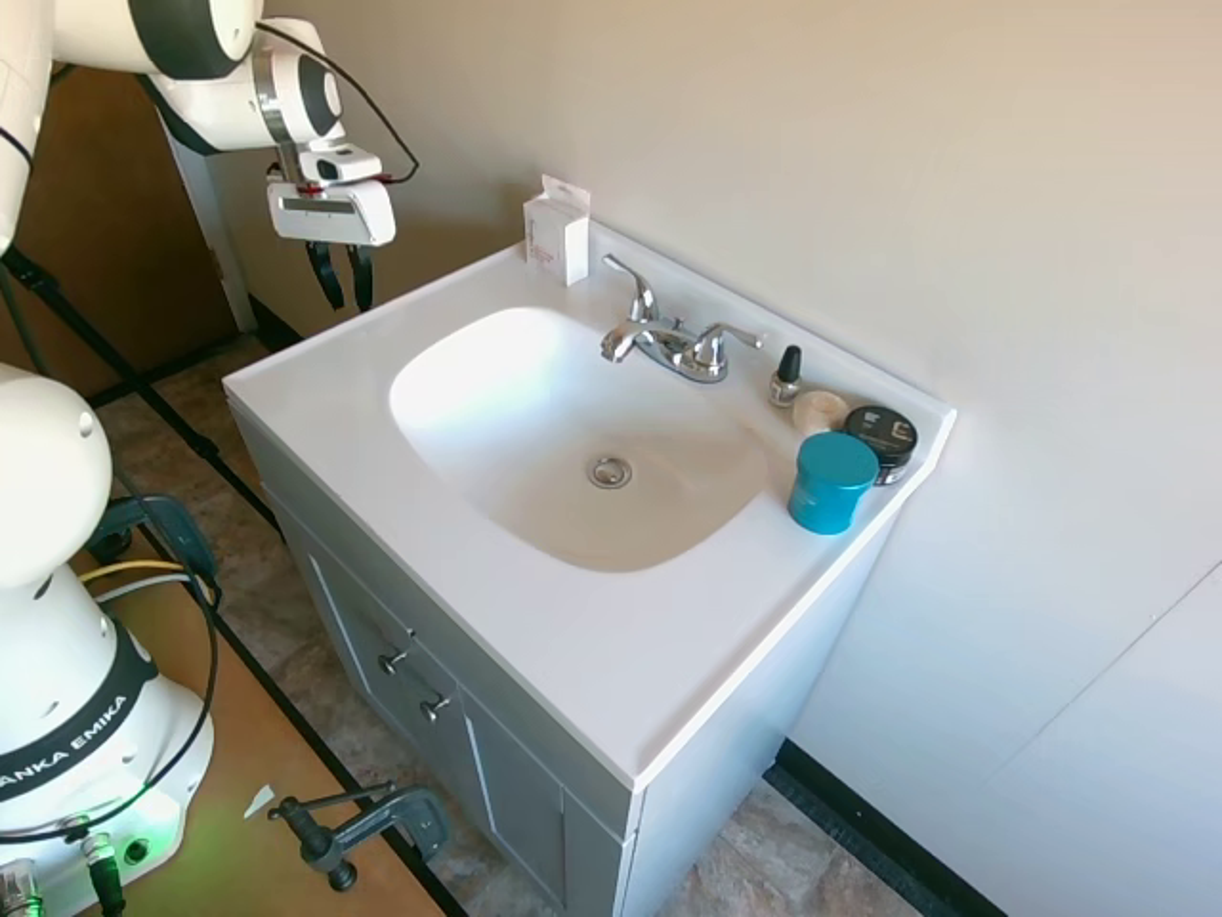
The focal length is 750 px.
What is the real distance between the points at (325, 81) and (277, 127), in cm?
7.5
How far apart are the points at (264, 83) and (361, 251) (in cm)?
23.5
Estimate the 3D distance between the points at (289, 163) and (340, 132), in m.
0.075
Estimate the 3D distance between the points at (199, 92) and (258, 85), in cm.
6.0
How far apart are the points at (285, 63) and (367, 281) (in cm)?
28.5
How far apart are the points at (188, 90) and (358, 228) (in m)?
0.228
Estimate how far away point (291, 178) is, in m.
0.926
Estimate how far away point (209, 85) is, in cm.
78.6
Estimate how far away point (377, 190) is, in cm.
93.1
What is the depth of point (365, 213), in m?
0.919
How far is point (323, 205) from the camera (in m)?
0.959
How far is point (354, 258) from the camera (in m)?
0.983
